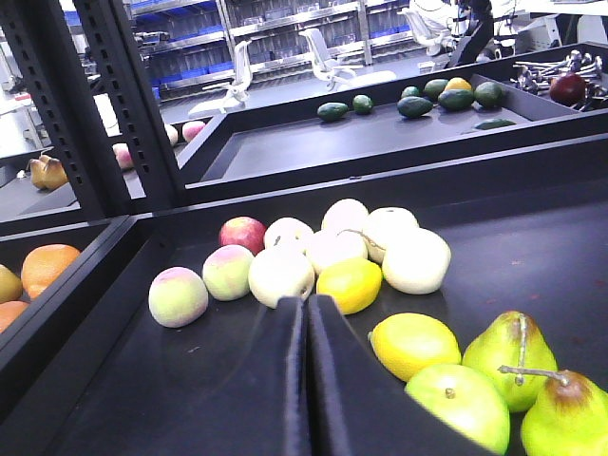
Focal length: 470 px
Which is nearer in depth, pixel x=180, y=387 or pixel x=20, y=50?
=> pixel x=180, y=387
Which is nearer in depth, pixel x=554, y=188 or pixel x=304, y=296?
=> pixel x=304, y=296
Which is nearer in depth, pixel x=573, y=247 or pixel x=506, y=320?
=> pixel x=506, y=320
